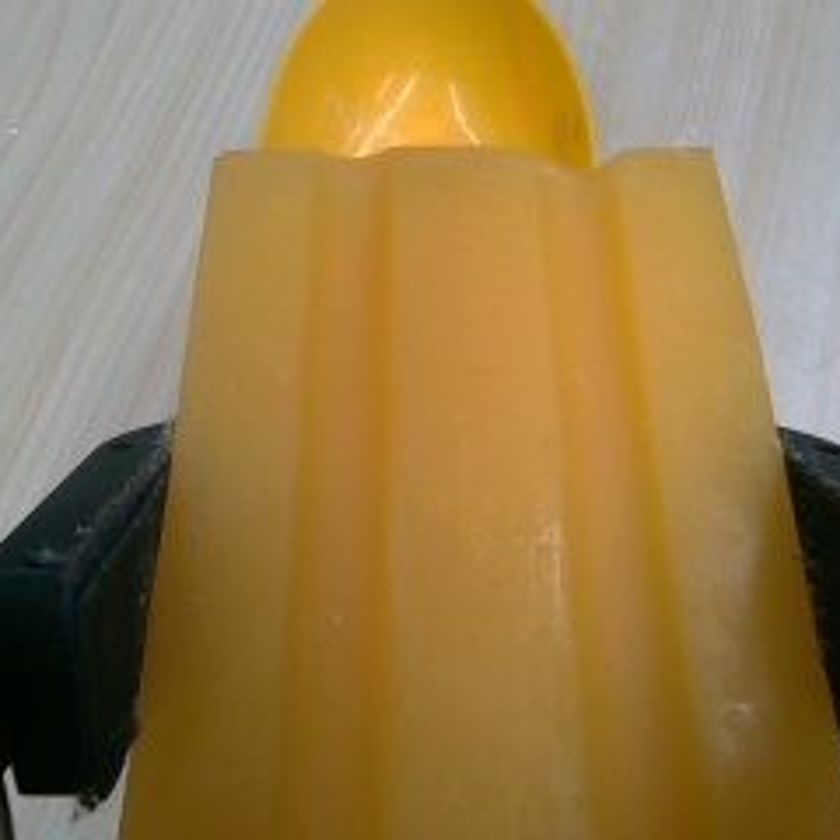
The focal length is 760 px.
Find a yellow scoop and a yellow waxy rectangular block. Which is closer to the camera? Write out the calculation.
Yellow scoop: pixel (407, 71), depth ≈ 22.9 cm
Yellow waxy rectangular block: pixel (484, 649), depth ≈ 7.4 cm
Compare the depths: 7.4 < 22.9
Closer: yellow waxy rectangular block
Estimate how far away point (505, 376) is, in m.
0.084
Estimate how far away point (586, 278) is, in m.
0.090
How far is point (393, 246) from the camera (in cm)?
9.0
